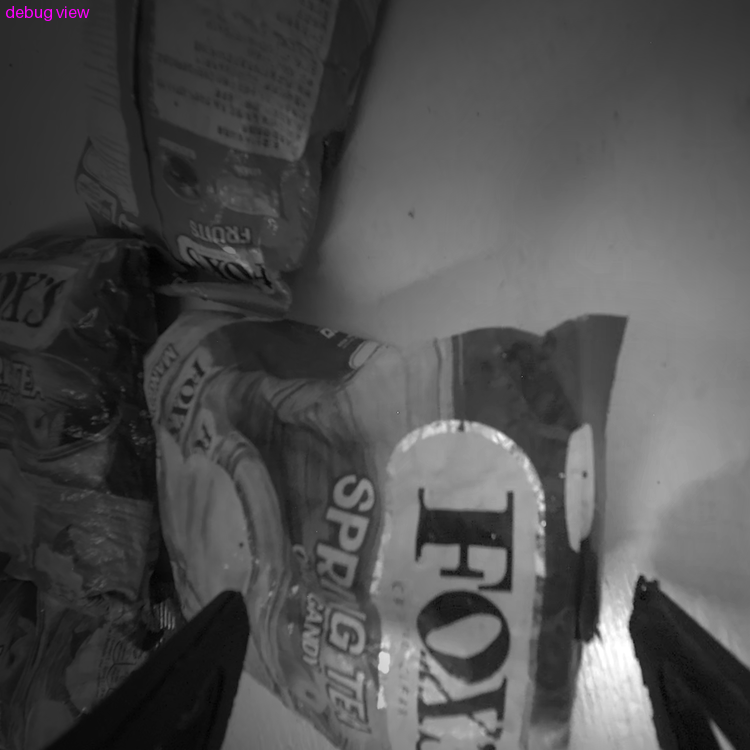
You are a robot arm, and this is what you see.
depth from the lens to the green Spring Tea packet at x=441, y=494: 3 in
